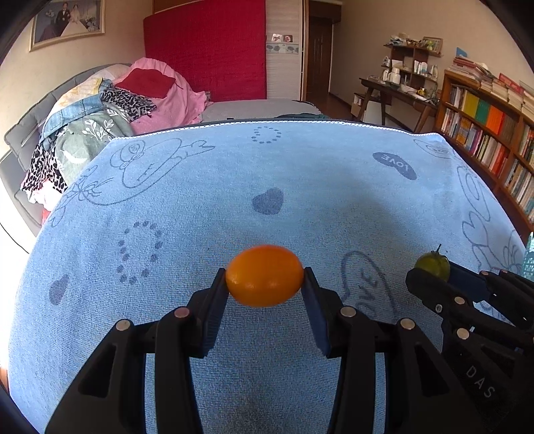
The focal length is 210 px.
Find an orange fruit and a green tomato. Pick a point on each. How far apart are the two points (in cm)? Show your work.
Orange fruit: at (264, 276), depth ≈ 10.2 cm
Green tomato: at (433, 262), depth ≈ 10.0 cm
Difference in the image plane ≈ 11.2 cm
Depth difference = 10.2 - 10.0 = 0.2 cm
Distance = √(difference in the image plane² + depth difference²) = √(11.2² + 0.2²) = 11.2 cm
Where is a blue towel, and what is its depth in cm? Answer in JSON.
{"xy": [164, 208], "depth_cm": 18.8}
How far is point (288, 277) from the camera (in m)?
0.104
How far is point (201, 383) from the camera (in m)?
0.092
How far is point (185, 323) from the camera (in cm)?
7.1
